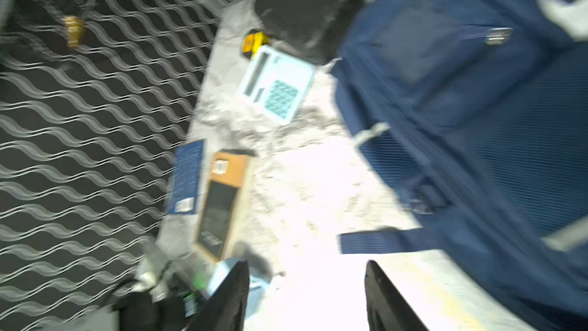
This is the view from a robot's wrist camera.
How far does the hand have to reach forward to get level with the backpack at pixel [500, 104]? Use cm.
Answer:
About 13.8 centimetres along the axis.
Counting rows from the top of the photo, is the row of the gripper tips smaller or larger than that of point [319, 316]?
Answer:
The row number is smaller for the gripper tips.
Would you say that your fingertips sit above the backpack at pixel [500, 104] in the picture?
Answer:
No.
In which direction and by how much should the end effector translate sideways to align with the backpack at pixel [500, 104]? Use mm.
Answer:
Maybe 175 millimetres right.
